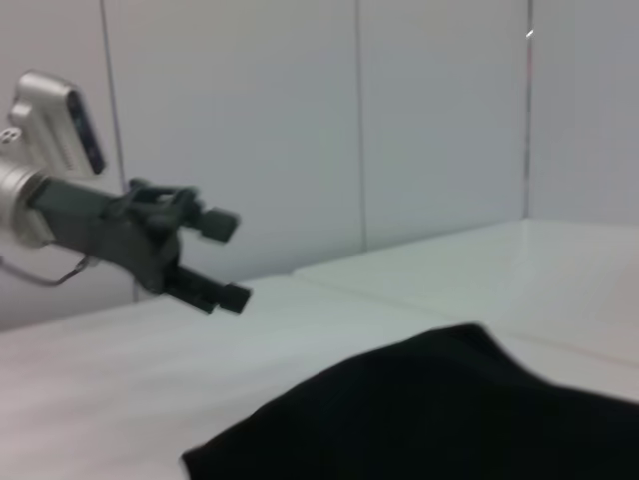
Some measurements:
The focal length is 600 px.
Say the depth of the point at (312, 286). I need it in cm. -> 88.5 cm
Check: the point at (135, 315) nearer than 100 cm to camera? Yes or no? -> yes
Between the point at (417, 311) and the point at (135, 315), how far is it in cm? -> 36.7 cm
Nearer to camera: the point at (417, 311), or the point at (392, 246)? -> the point at (417, 311)
